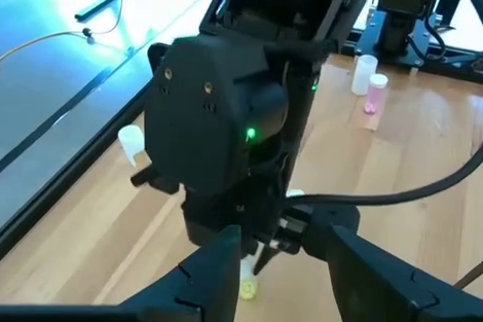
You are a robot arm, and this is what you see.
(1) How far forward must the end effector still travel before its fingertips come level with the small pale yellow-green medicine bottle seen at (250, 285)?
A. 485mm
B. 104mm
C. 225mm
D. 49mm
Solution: C. 225mm
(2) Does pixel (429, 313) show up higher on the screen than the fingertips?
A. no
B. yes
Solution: A. no
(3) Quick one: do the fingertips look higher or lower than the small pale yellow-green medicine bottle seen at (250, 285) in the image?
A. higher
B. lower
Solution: A. higher
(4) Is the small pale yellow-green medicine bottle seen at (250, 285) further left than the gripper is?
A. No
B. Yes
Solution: B. Yes
